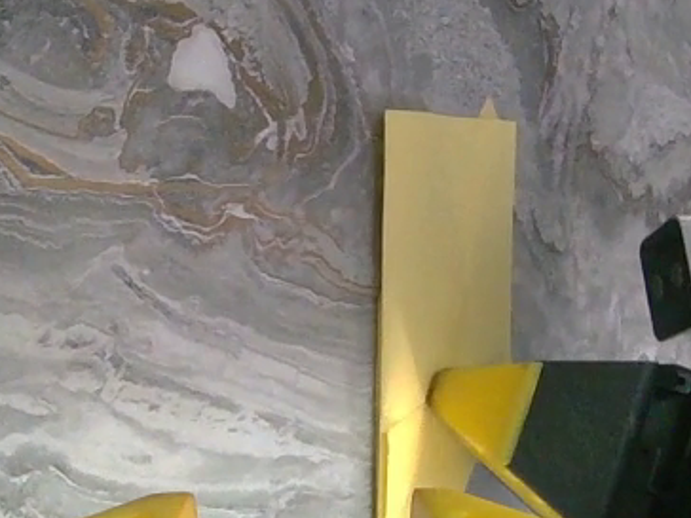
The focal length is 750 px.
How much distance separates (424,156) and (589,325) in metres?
0.177

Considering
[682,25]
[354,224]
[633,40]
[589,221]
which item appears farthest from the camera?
[682,25]

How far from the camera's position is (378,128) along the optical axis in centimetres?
23.6

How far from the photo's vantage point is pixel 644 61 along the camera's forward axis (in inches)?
16.87

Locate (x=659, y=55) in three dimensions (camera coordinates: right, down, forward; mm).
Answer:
(184, -120, 449)

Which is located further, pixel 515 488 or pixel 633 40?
pixel 633 40

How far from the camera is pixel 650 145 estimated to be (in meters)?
0.444

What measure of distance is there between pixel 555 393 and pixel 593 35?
0.666 feet

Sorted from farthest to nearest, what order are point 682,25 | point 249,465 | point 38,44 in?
point 682,25
point 249,465
point 38,44

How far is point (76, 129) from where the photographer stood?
153 millimetres

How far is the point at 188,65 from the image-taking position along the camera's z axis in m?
0.175

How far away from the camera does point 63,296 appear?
0.154m

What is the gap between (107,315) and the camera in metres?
0.162

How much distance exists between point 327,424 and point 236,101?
0.101 meters

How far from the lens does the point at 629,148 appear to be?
0.416 m

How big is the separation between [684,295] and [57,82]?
0.703 ft

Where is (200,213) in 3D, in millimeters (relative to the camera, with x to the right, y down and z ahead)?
(-36, -11, 181)

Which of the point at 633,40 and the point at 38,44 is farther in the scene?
the point at 633,40

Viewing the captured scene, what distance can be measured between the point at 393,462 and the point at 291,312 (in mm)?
76

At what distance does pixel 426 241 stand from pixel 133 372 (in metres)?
0.123

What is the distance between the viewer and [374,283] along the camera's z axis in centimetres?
24.0

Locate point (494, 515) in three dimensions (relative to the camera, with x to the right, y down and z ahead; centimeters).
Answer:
(1.6, 2.8, 8.3)

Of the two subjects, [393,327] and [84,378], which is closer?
[84,378]
